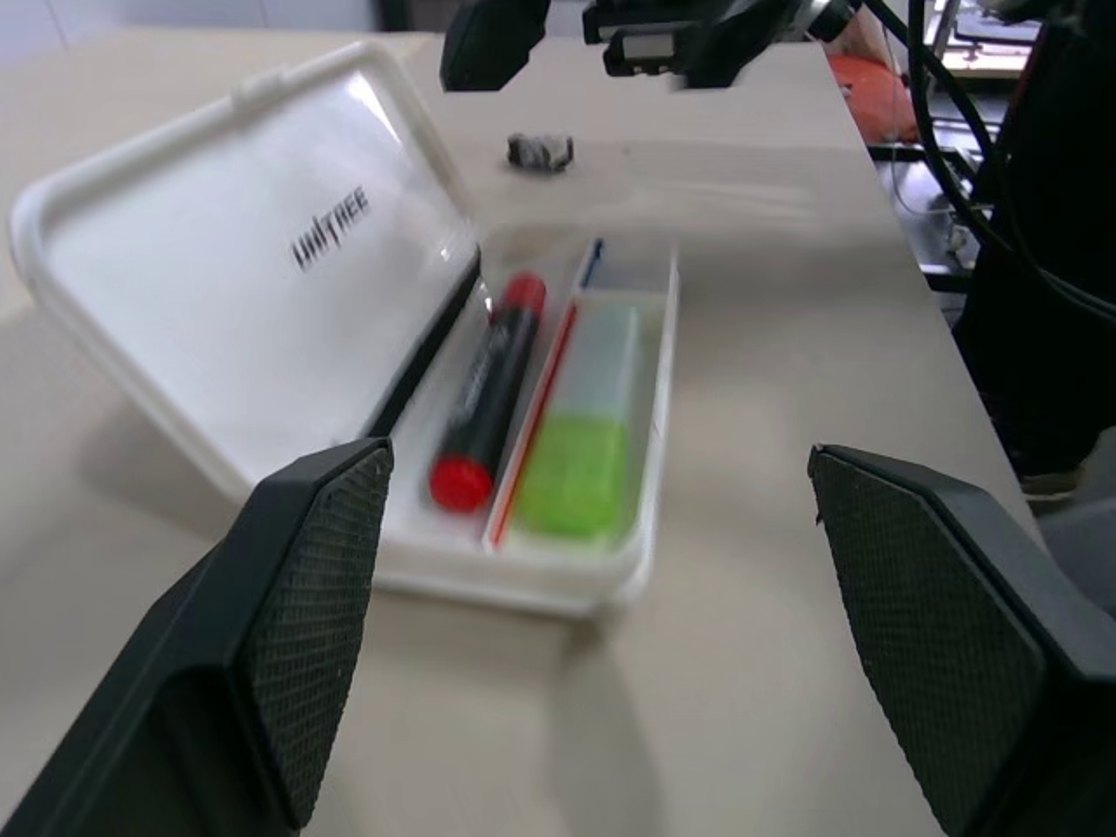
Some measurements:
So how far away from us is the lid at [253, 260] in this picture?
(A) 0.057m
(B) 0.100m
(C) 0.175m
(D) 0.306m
(C) 0.175m
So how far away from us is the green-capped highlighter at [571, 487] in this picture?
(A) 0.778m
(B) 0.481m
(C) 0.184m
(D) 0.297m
(C) 0.184m
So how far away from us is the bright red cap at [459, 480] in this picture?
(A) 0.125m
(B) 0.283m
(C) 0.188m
(C) 0.188m
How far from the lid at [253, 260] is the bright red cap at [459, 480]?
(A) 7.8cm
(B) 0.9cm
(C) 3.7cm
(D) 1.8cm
(A) 7.8cm
